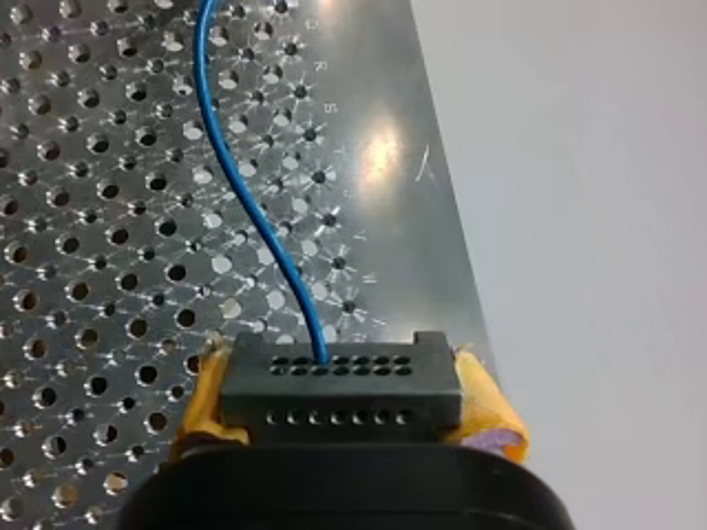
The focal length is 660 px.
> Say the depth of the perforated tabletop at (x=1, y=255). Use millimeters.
Somewhere near 267 millimeters.
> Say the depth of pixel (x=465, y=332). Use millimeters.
Somewhere near 305 millimeters.
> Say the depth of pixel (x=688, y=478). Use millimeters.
Somewhere near 333 millimeters.
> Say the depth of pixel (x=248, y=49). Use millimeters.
Somewhere near 301 millimeters.
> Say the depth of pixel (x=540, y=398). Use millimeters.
Somewhere near 318 millimeters.
